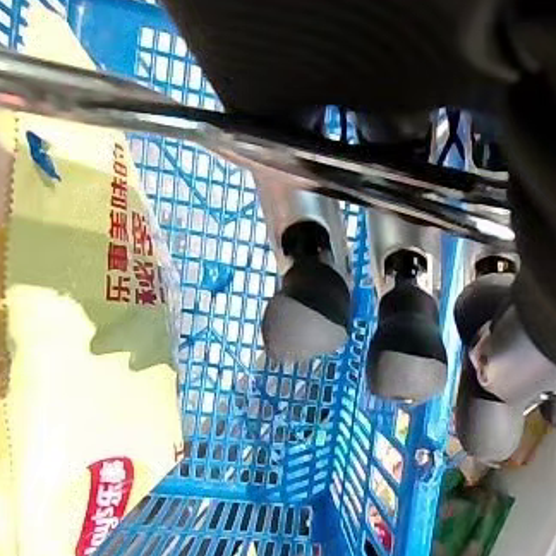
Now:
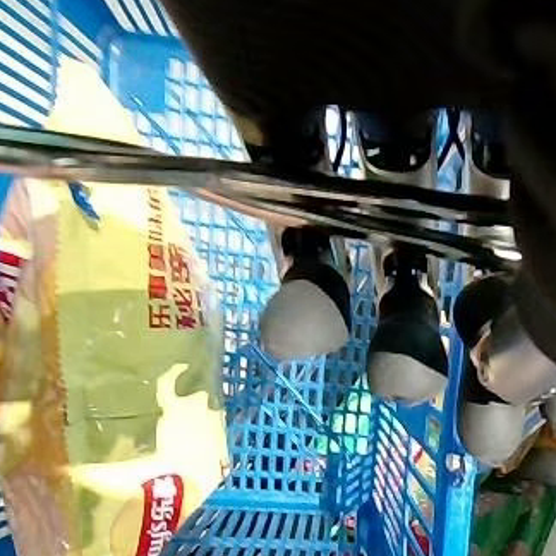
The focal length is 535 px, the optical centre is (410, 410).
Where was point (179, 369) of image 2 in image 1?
moved
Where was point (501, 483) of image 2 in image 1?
[465, 491]
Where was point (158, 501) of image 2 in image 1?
moved
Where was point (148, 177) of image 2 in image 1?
moved
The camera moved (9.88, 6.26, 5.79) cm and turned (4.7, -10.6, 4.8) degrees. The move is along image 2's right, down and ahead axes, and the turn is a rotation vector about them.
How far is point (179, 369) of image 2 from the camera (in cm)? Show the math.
In image 1: it moved, so can't triangulate
Depth ≈ 20.3 cm
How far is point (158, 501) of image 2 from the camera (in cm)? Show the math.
In image 1: it moved, so can't triangulate
Depth ≈ 20.2 cm
